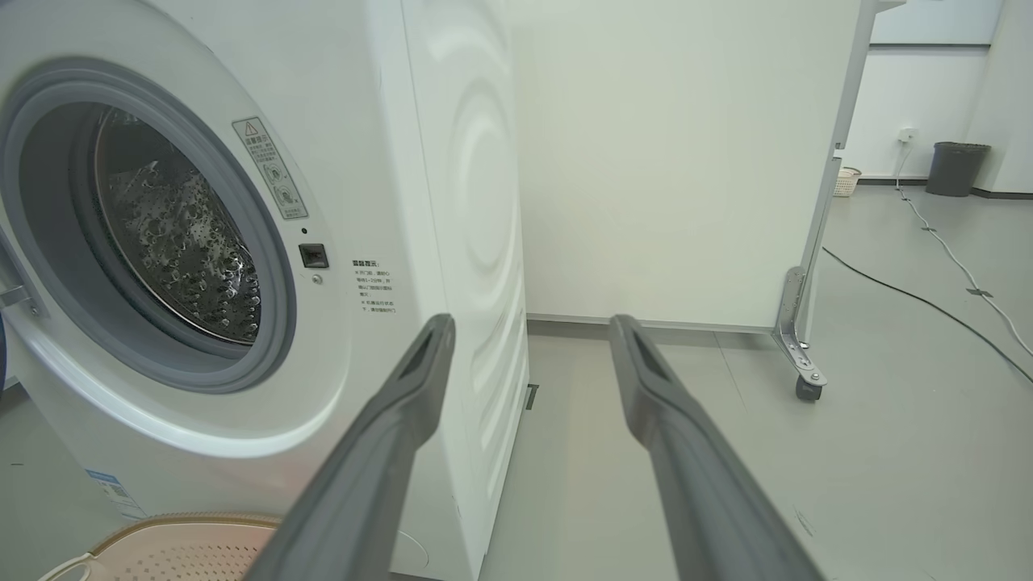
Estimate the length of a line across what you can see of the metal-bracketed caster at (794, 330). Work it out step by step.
Physical size ~ 26.0 cm
Opposite edges: (785, 281), (808, 400)
Size in the image = sqrt((808 - 785)**2 + (400 - 281)**2) = 121 px
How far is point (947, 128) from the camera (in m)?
2.598
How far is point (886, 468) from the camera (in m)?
0.638
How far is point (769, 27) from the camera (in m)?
0.679
